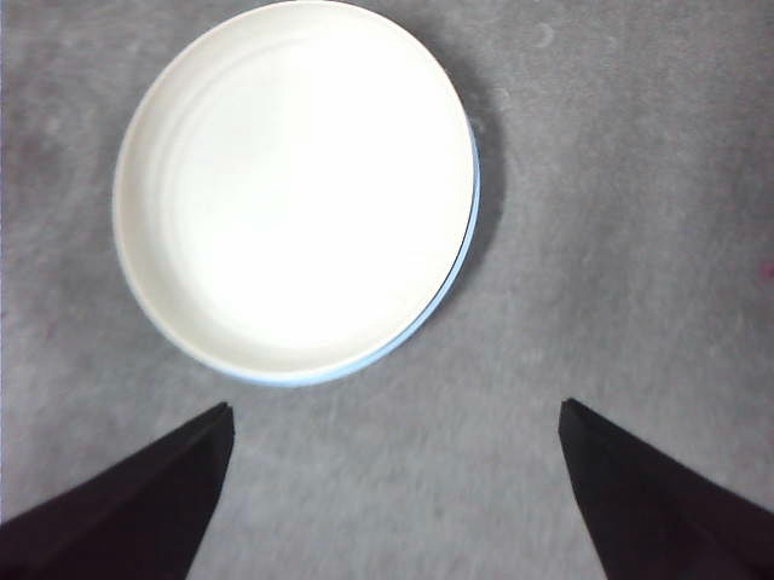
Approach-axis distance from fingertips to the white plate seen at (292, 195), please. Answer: Around 214 millimeters to go.
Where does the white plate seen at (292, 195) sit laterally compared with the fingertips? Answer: I'd say 62 millimeters to the left.
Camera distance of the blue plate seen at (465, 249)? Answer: Its depth is about 270 millimeters.
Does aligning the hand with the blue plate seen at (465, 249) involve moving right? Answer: yep
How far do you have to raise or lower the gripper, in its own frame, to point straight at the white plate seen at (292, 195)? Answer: Should be 7 millimeters up.
